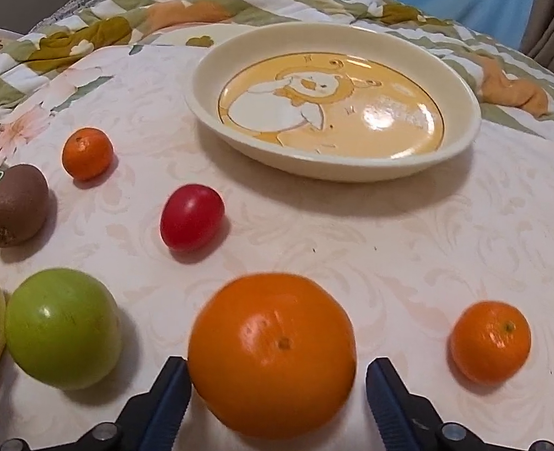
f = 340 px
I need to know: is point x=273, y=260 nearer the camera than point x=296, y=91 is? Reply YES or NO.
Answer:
YES.
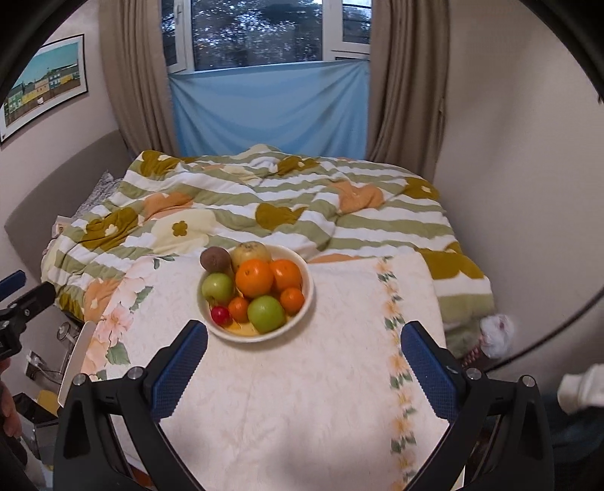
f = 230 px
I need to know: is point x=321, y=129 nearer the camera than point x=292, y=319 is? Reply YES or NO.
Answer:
NO.
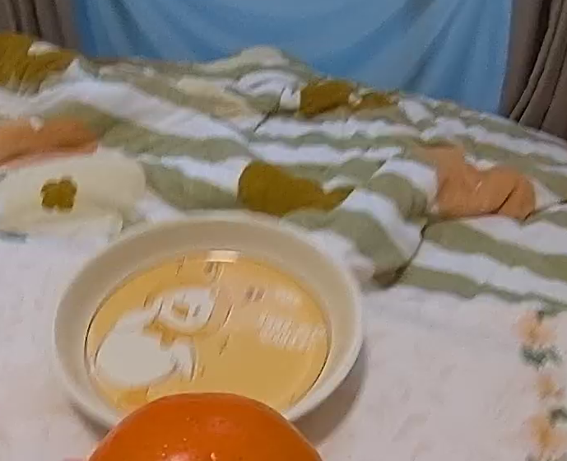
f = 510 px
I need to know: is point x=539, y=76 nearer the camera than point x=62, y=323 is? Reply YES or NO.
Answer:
NO.
